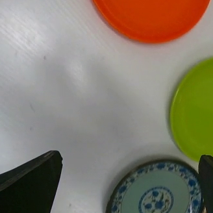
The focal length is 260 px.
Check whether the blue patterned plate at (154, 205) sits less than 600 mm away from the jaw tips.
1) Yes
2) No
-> 1
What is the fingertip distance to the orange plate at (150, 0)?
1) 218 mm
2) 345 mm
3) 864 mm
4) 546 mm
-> 1
